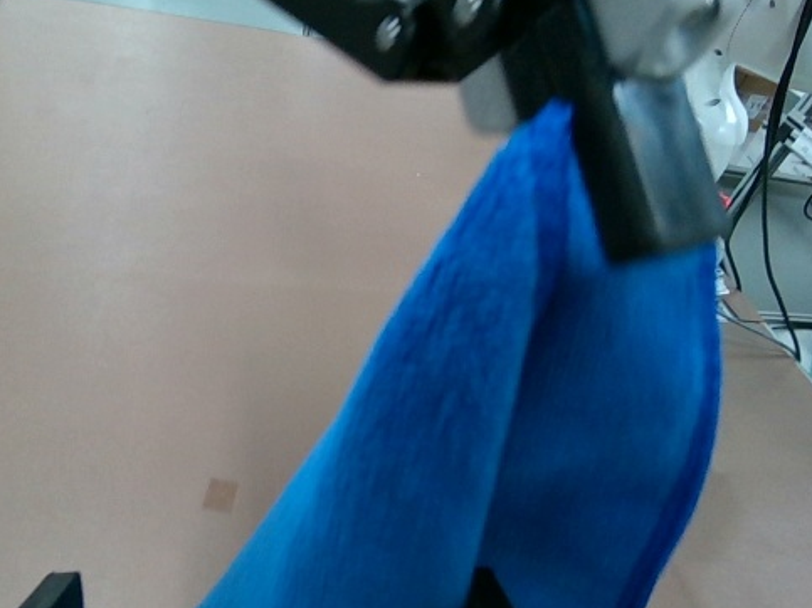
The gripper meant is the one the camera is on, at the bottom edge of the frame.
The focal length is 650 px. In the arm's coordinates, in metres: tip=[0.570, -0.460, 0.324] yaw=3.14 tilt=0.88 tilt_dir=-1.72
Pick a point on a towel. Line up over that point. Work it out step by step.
Towel: pixel (523, 427)
Where the gripper would land: (273, 584)
Gap right in the picture ≈ 0.051 m
Gap up in the picture ≈ 0.017 m
Picture right, in the arm's axes = (cos(yaw), sin(yaw)) = (cos(3.14), sin(3.14)) = (-1.000, 0.002)
Picture up, in the arm's axes = (-sin(yaw), cos(yaw)) = (-0.002, -1.000)
Move = gap right · picture right + gap up · picture up = 0.051 · (-1.000, 0.002) + 0.017 · (-0.002, -1.000) = (-0.051, -0.017) m
New position = tip + move = (0.570, -0.460) + (-0.051, -0.017) = (0.519, -0.477) m
Length of the move = √((-0.051)² + (-0.017)²) = 0.054 m
Already lined up (within 0.02 m)? 0.054 ≥ 0.02, so no
